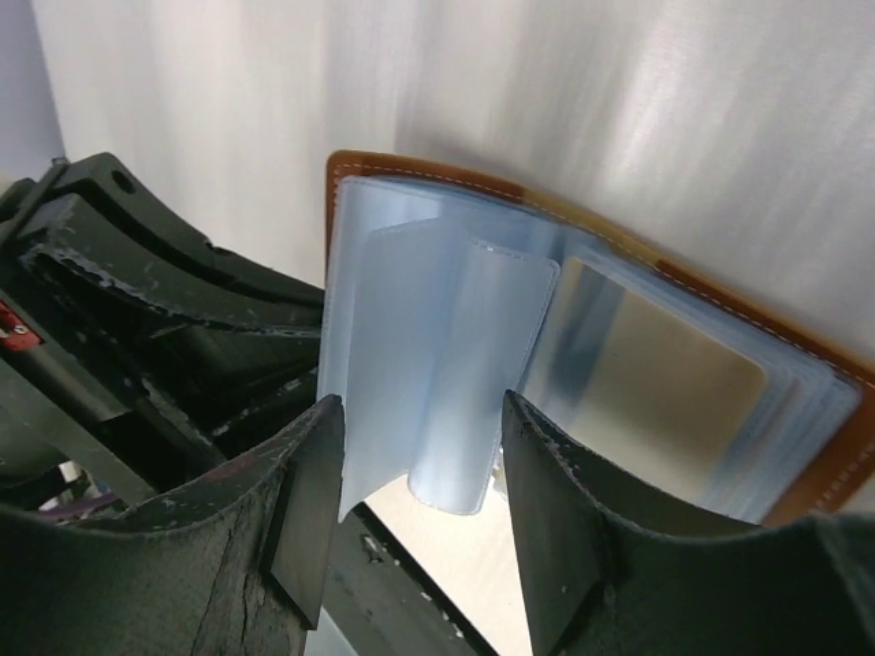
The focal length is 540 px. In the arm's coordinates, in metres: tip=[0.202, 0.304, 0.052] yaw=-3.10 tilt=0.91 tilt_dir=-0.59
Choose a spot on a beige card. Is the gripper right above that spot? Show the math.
Beige card: at (670, 395)
Going straight down, the gripper lands at: (455, 390)
Error right in the image ≈ 0.055 m
Error up in the image ≈ 0.013 m
Image right, in the arm's axes = (cos(yaw), sin(yaw)) = (cos(-3.10), sin(-3.10)) = (-0.999, -0.042)
Image up, in the arm's axes = (-sin(yaw), cos(yaw)) = (0.042, -0.999)
Move = error right × image right + error up × image up = 0.055 × (-0.999, -0.042) + 0.013 × (0.042, -0.999) = (-0.054, -0.015) m
New position = tip + move = (0.202, 0.304) + (-0.054, -0.015) = (0.148, 0.289) m
Distance to move = √((-0.054)² + (-0.015)²) = 0.056 m
Lined up (within 0.02 m)? 0.056 ≥ 0.02, so no
